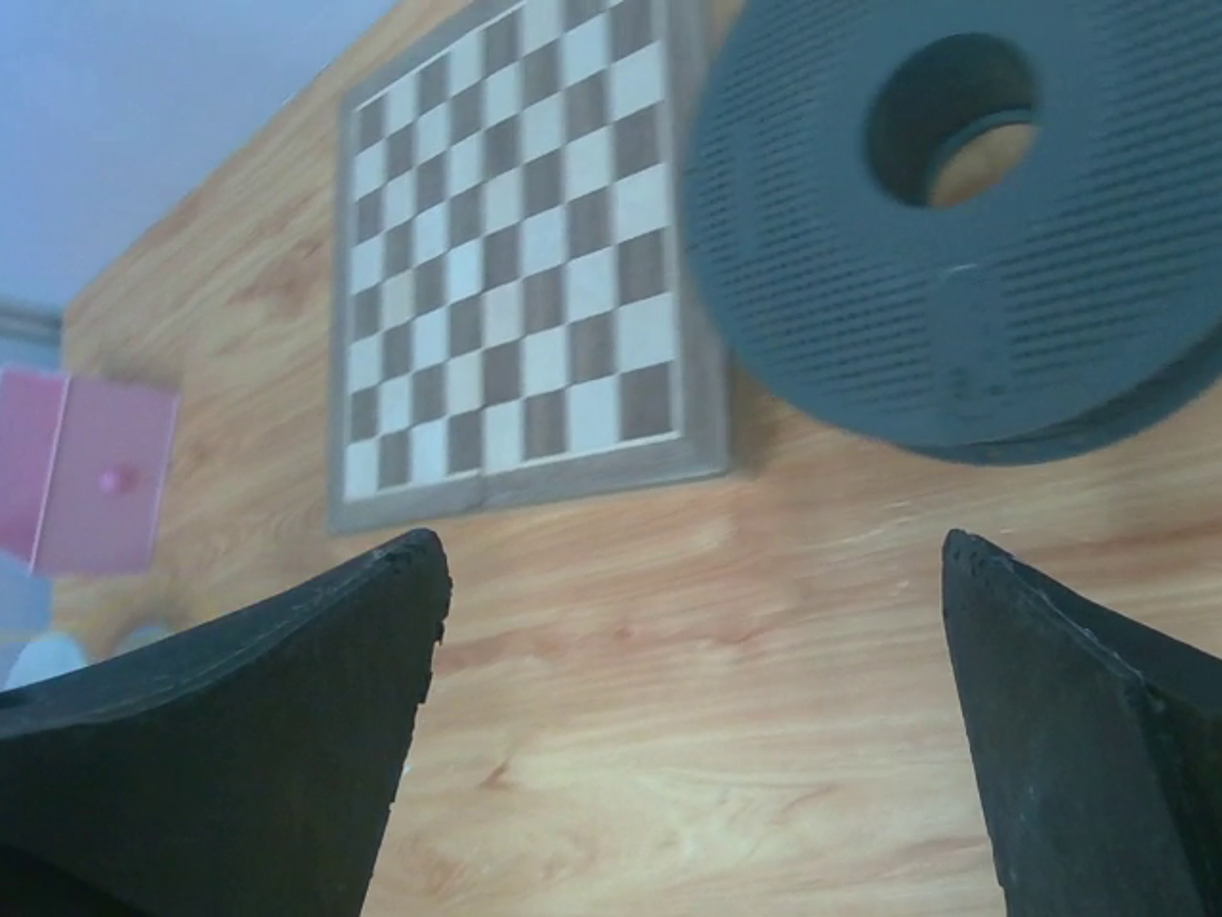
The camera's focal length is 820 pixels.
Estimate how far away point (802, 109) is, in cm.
27.6
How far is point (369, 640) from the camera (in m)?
0.12
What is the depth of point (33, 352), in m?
0.84
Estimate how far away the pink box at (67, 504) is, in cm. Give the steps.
True size ≈ 14.9 cm
Endpoints: (56, 573), (89, 377)
Apparent size = √((89 - 56)² + (573 - 377)²) = 199 px
Distance from the camera = focal length · true size / apparent size = 820 · 14.9 / 199 = 61.4 cm
